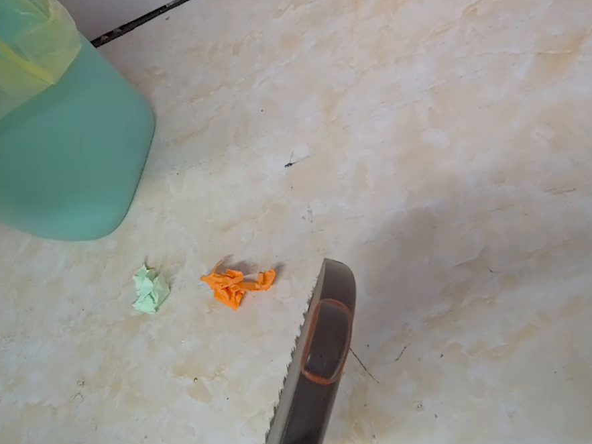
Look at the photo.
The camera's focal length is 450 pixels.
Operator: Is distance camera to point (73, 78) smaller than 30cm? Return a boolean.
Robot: False
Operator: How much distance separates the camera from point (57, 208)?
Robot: That's 45.4cm.
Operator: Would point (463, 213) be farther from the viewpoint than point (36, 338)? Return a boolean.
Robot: False
